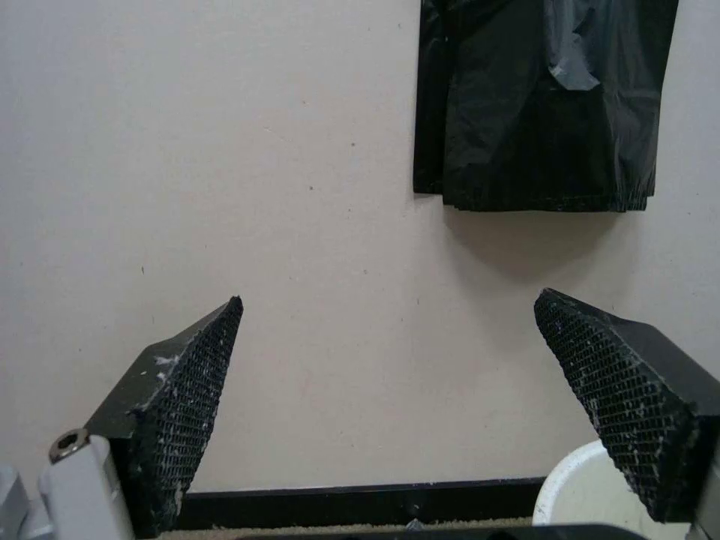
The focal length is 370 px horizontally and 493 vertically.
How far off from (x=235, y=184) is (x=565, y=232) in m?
0.469

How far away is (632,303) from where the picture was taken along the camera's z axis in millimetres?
524

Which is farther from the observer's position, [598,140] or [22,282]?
[22,282]

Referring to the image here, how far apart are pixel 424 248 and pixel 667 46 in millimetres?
342

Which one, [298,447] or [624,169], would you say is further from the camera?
[298,447]

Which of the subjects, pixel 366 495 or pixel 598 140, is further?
pixel 366 495

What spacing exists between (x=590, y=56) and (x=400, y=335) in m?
0.349

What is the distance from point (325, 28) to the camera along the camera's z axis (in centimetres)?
47.2

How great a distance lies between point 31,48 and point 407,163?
52.7 centimetres

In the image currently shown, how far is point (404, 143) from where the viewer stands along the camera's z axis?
496 mm

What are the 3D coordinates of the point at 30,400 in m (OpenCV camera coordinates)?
(-0.549, 0.159, 0.602)

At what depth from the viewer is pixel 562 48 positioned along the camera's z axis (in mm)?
380

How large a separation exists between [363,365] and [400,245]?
15.1 cm

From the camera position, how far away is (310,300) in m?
0.546

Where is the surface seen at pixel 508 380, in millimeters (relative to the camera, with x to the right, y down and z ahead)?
(230, 122, 556)

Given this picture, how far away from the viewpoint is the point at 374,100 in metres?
0.487

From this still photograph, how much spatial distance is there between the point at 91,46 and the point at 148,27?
8.3cm

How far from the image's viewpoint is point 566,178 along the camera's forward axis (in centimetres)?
41.4

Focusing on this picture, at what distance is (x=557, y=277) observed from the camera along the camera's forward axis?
523 mm

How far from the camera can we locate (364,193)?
512mm

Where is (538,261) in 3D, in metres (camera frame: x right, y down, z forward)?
(0.257, -0.014, 0.520)
